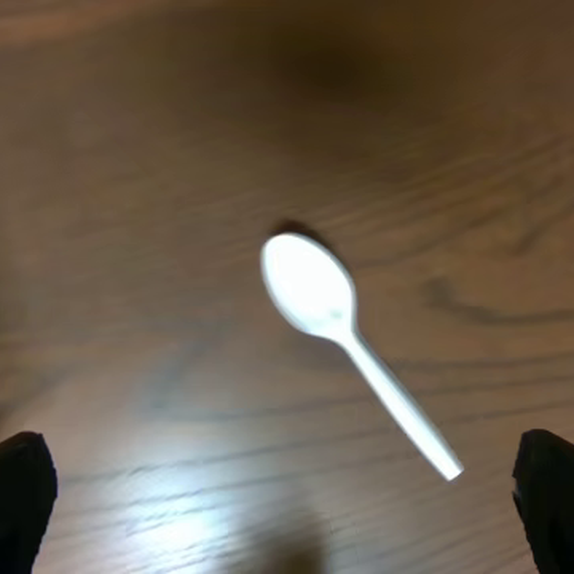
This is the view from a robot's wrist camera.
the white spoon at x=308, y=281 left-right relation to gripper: Right.
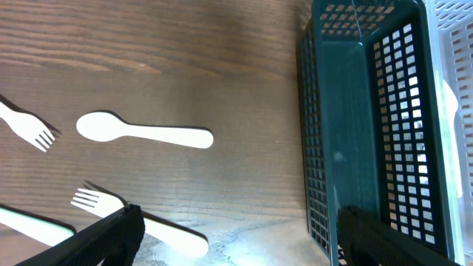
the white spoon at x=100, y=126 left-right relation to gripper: Left.
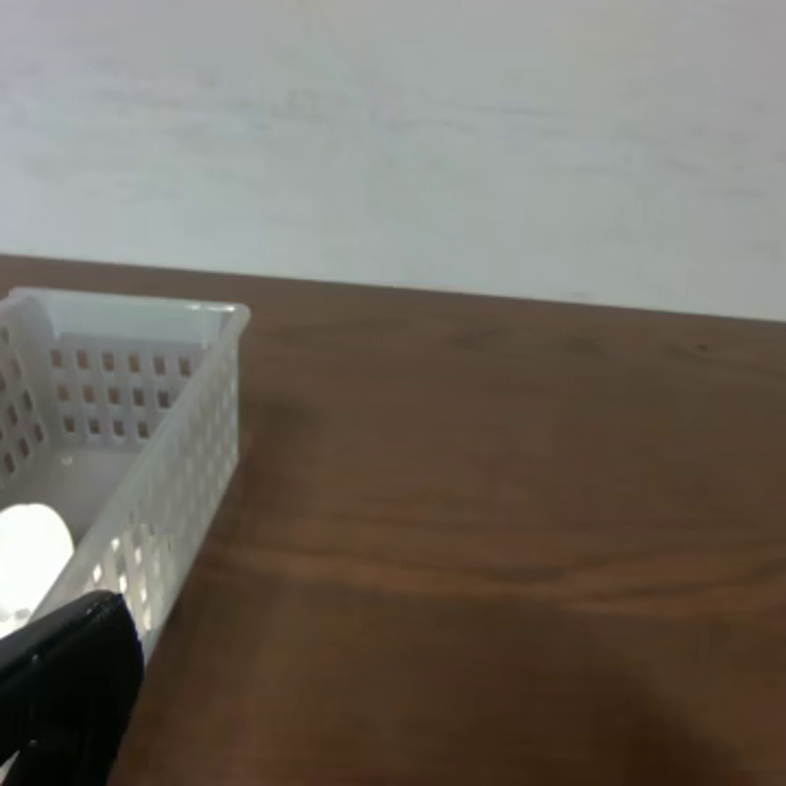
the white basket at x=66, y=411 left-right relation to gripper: Left.
